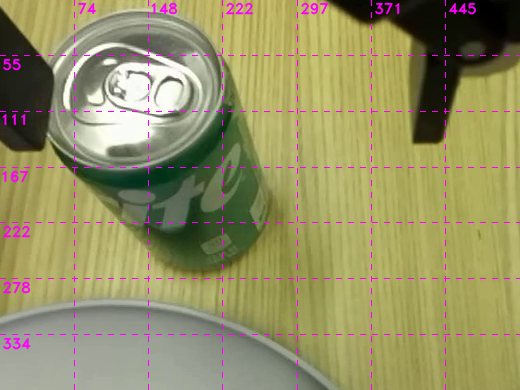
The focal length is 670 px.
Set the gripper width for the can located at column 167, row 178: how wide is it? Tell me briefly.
Best guess: 5.5 centimetres.

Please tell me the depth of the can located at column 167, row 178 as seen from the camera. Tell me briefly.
About 19.8 centimetres.

